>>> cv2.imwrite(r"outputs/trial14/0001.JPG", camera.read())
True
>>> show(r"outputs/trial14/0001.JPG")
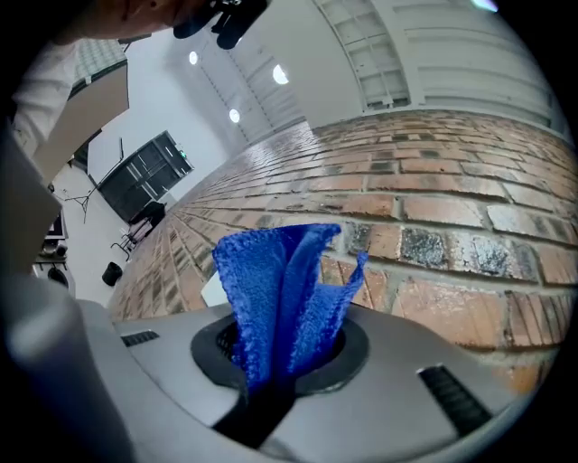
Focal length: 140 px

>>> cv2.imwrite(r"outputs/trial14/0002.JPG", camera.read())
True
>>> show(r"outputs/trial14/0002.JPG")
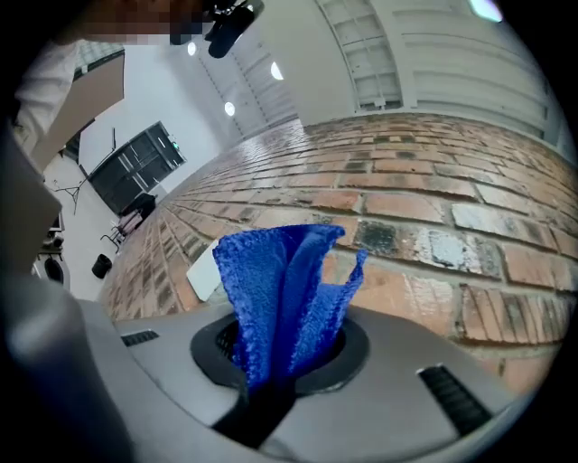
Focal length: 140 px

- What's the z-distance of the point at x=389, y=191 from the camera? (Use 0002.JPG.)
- 174 mm
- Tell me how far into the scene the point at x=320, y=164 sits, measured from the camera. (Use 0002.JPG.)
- 320 mm
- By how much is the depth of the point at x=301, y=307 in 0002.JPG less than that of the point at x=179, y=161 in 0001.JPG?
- 3088 mm
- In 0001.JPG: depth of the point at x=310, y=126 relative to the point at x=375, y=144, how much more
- 580 mm
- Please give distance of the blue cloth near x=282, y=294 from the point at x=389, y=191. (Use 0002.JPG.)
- 205 mm
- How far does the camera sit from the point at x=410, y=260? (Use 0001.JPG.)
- 104 mm
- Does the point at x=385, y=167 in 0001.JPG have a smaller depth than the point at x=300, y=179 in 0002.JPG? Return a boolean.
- true
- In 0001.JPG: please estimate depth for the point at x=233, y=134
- 3839 mm
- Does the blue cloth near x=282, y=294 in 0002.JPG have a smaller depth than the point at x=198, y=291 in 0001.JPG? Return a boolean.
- true
